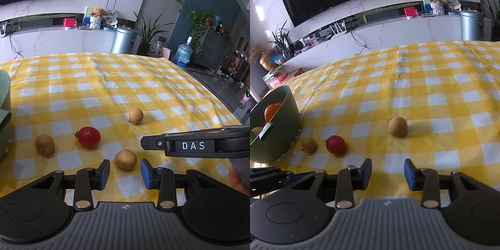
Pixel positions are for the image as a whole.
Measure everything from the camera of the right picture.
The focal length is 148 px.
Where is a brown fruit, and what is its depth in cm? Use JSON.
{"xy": [397, 126], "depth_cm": 19.5}
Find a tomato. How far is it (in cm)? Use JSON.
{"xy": [336, 145], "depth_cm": 20.0}
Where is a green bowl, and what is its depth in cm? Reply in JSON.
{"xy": [290, 101], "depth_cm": 23.3}
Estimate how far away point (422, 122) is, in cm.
21.3
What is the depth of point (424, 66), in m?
0.31
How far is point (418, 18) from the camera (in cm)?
119.1
